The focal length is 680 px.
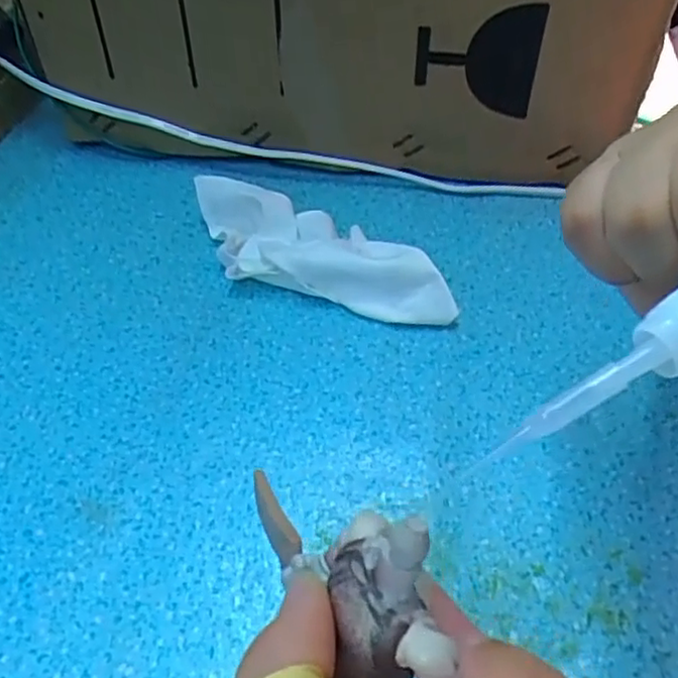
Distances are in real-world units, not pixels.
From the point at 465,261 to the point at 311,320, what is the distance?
8.6 cm

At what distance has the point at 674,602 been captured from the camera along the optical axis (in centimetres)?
21.8

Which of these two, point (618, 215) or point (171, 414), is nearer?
point (618, 215)

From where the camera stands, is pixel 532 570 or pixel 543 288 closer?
pixel 532 570

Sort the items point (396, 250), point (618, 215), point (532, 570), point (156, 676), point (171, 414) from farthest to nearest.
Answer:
point (396, 250)
point (171, 414)
point (532, 570)
point (156, 676)
point (618, 215)

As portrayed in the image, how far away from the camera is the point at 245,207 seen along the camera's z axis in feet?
1.095

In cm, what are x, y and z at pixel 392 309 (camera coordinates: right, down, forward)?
(2.4, -1.3, 30.4)

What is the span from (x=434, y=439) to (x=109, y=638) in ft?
0.435

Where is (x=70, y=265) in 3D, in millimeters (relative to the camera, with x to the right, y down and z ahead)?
(-134, -36, 337)

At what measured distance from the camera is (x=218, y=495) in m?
0.248

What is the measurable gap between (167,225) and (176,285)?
0.158 ft

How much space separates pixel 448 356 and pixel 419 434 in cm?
4.4

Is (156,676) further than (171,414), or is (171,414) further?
(171,414)

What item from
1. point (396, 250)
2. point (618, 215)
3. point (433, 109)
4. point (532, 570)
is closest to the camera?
point (618, 215)

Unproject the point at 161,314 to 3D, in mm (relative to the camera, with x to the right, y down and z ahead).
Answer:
(-82, -11, 312)

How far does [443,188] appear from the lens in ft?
1.233

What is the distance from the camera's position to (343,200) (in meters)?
0.373

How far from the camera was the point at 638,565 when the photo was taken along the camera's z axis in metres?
0.227

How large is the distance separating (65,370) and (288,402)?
0.323ft

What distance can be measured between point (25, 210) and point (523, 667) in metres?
0.348

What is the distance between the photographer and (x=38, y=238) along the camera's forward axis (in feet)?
1.154

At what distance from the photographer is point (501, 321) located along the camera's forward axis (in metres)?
0.308

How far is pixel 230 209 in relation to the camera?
338mm
